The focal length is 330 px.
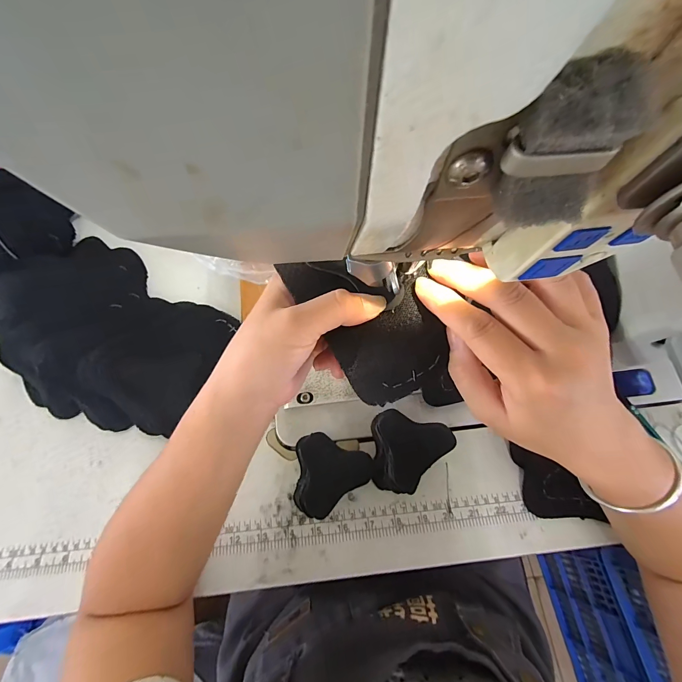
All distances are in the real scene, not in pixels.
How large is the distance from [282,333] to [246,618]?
0.451 meters

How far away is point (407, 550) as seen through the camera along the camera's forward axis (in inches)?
12.18

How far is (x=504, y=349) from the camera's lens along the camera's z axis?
0.162 metres

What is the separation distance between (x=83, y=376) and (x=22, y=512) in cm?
14.2

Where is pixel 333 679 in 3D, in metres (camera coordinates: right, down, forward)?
(-0.006, 0.244, 0.240)

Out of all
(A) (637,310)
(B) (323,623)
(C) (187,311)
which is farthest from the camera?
(C) (187,311)

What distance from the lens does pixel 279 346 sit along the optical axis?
17.5 centimetres

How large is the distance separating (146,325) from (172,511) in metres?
0.240

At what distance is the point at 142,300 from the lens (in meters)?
0.395

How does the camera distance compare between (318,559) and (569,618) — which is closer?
(318,559)

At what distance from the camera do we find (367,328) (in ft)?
0.628

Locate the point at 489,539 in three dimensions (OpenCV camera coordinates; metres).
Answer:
(0.139, 0.186, 0.312)

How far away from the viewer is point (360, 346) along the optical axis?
0.189 metres

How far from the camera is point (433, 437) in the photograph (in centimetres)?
31.1

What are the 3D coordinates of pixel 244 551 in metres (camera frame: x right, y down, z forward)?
(-0.090, 0.197, 0.312)

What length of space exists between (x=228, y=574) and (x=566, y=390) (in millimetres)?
318

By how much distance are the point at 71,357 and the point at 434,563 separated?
40.4 cm

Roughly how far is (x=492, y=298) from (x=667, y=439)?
342 millimetres

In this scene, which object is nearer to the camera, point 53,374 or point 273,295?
point 273,295

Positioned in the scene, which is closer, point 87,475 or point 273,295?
point 273,295

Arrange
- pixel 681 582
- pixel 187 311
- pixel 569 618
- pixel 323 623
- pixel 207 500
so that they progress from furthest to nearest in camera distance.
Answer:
1. pixel 569 618
2. pixel 187 311
3. pixel 323 623
4. pixel 681 582
5. pixel 207 500

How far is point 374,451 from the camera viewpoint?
1.125 feet

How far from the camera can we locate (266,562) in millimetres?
307
